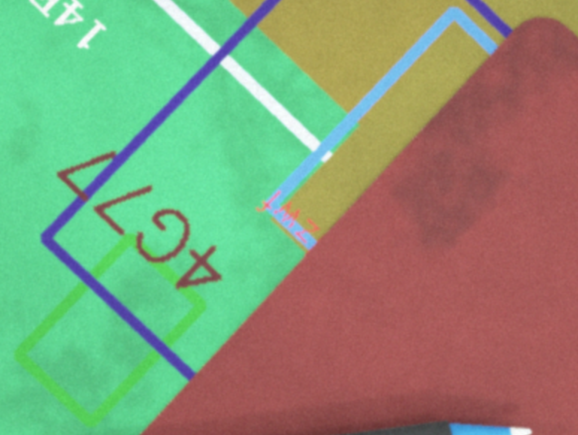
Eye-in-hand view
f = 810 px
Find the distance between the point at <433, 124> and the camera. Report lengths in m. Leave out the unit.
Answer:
0.203
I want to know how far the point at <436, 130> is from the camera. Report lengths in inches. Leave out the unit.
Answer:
8.0
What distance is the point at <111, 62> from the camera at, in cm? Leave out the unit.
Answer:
20.2
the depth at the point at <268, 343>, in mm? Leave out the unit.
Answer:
206
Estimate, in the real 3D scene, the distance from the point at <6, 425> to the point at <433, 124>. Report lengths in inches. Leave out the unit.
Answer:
5.2
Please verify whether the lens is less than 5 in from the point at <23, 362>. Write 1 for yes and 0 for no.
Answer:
0
